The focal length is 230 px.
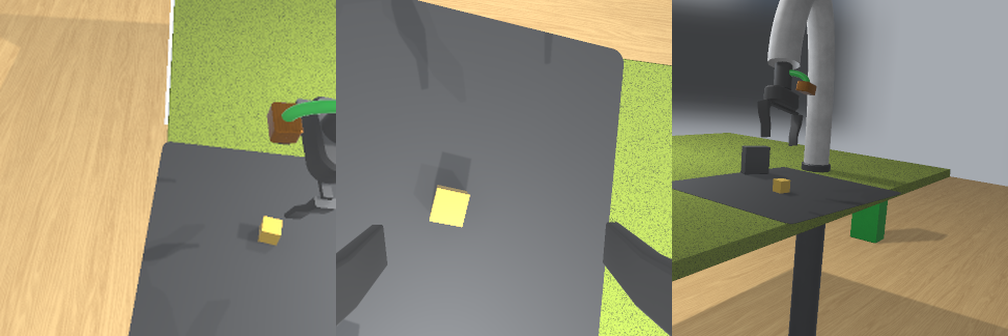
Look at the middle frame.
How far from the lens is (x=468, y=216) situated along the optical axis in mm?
234

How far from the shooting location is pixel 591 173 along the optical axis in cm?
27.2

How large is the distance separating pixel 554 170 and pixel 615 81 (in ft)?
0.43

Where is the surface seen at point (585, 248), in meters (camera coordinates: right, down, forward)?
(0.092, 0.091, 0.272)

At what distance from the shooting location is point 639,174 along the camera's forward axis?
0.958 ft

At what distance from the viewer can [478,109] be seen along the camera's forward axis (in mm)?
234

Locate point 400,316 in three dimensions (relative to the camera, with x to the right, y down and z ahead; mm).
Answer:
(-99, 141, 218)

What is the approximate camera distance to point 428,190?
22.2cm

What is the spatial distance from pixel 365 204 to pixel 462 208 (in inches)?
3.55

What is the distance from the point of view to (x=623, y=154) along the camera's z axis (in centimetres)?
28.4

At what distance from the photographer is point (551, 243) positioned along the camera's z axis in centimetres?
26.0

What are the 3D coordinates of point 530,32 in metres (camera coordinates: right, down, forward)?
(0.028, -0.145, 0.247)

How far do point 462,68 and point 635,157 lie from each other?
226 millimetres

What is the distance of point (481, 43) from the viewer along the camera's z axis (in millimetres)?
233

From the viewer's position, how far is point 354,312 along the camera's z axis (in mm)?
207
